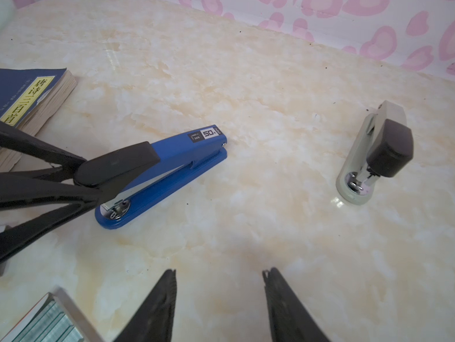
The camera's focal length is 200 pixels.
claw alignment to the dark blue booklet at (x=7, y=94) = left: 0.28 m, up: 0.05 m
forward distance from the gripper tips along the gripper's pointing direction to the grey stapler at (x=381, y=152) = 0.10 m
end effector approach distance the blue stapler at (x=191, y=151) = 0.12 m
the dark blue booklet at (x=7, y=94) camera range = 0.26 m
the blue stapler at (x=191, y=151) horizontal side vs hand = left
